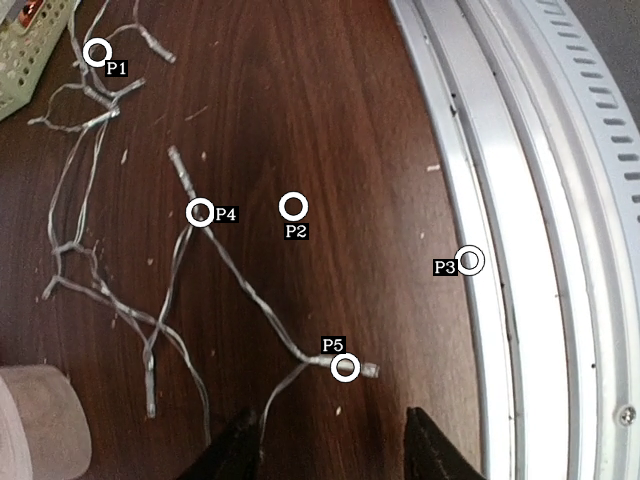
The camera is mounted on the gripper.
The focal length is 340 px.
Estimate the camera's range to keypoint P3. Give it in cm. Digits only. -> 13.8
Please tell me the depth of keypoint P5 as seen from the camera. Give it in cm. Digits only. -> 13.8
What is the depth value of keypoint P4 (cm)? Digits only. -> 16.4
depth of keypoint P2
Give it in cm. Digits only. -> 15.6
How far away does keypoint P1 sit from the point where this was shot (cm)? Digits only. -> 22.1
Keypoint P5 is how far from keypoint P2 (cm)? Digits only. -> 7.7
